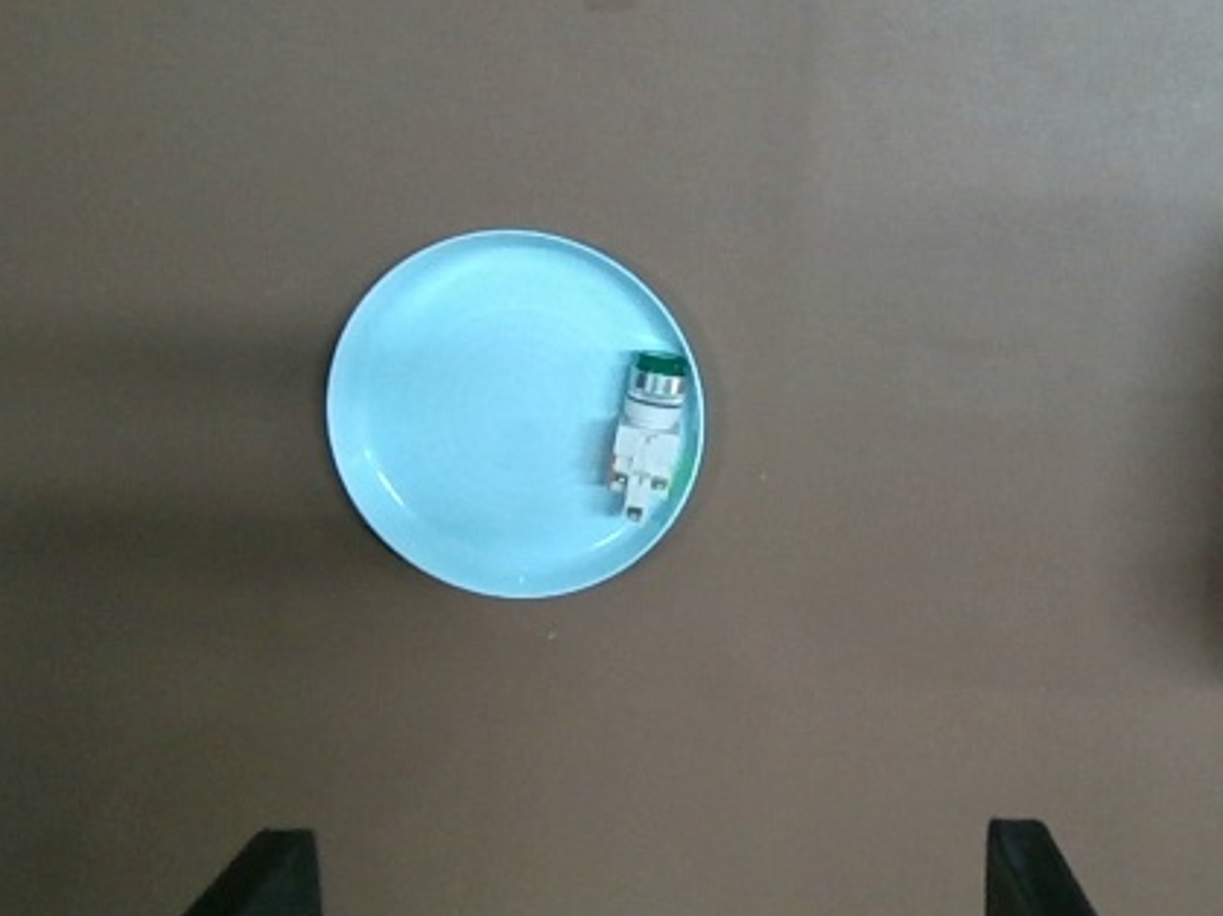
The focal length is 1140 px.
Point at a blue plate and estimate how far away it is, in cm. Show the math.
Position in the image: (483, 360)
Opposite edges: (328, 414), (701, 414)
Span in the image = 701 - 328 = 373 px
Actual span: about 18.5 cm
Distance from the camera = focal length * actual span / span in the image = 1140 * 18.5 / 373 = 56.5 cm
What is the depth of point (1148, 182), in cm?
54.8
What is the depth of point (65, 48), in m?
0.531
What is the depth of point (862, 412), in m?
0.573
